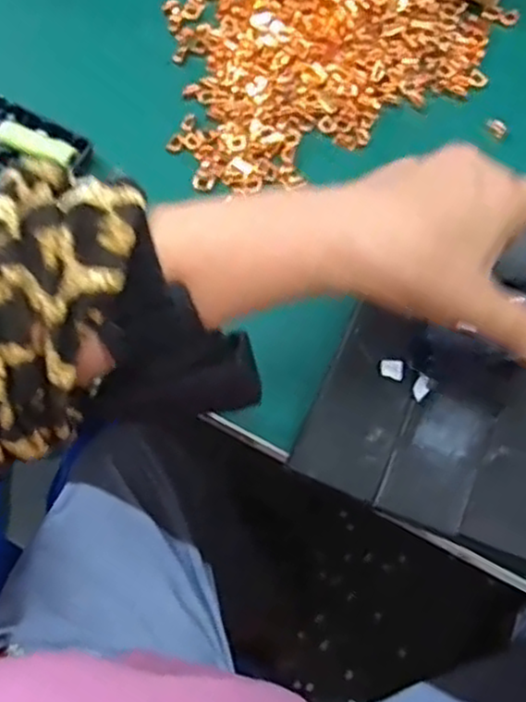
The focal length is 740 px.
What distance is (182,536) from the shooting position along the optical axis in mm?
643

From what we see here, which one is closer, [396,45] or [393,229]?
[393,229]

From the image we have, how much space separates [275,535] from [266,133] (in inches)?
27.24

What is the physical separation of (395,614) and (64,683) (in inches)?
34.63

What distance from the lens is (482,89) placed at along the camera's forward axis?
0.482 meters

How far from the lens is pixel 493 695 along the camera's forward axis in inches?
22.92

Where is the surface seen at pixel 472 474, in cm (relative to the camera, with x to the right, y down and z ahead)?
(10.7, 6.4, 37.0)

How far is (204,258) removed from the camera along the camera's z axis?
0.270m

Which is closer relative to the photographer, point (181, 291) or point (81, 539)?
point (181, 291)

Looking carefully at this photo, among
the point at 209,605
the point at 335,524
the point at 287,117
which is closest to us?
the point at 287,117

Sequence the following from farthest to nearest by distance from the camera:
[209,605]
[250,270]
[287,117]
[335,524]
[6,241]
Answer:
1. [335,524]
2. [209,605]
3. [287,117]
4. [250,270]
5. [6,241]

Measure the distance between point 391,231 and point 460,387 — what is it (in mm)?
136

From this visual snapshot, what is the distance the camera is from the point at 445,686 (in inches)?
23.68

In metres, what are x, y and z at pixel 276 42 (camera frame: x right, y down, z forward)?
(0.009, -0.195, 0.488)

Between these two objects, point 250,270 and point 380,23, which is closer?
point 250,270

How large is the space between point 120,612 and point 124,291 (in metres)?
0.366

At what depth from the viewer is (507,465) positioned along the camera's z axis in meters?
0.372

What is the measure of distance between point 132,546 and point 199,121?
1.130 ft

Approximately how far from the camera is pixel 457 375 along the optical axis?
38.6 centimetres

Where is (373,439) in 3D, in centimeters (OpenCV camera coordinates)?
(5.5, 4.6, 36.9)

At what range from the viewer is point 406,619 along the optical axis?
1036 millimetres

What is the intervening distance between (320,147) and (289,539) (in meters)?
0.697

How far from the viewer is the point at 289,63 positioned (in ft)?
1.593
